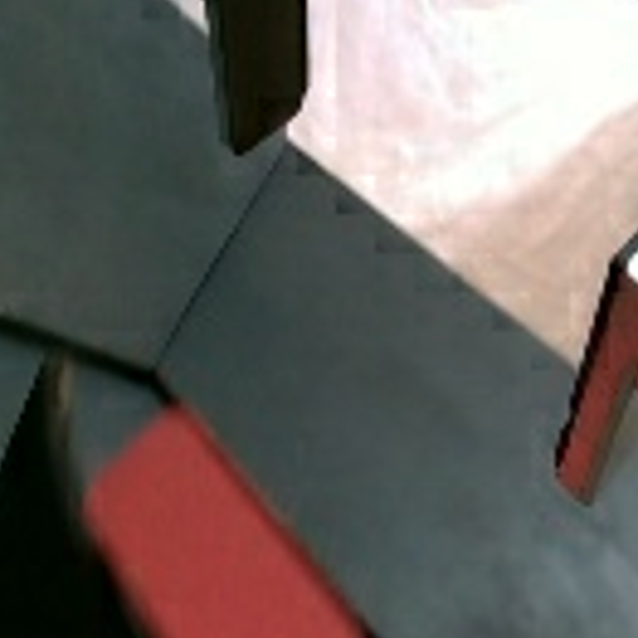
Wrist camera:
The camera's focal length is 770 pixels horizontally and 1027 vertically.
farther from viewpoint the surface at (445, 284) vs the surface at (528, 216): the surface at (528, 216)
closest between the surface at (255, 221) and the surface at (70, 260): the surface at (70, 260)
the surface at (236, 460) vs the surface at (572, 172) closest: the surface at (236, 460)
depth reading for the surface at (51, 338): 41.4 cm
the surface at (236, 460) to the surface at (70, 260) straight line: 12.3 cm
